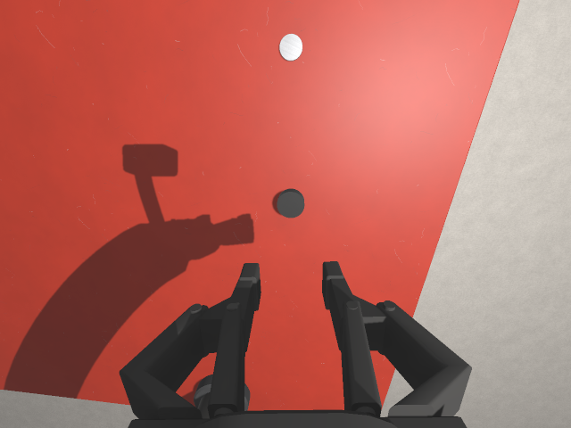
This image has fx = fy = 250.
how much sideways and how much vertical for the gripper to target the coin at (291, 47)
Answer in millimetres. Right by 1 mm, up by 153 mm.
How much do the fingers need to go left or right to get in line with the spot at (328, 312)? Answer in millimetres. Right by 57 mm.
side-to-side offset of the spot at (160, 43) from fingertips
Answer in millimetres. Left by 131 mm.
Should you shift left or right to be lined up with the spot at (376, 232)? Right.
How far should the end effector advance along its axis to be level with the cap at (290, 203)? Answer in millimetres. Roughly 151 mm.
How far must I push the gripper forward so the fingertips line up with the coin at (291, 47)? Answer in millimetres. Roughly 164 mm.
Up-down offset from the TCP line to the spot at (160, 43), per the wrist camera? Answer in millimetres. Up by 159 mm.
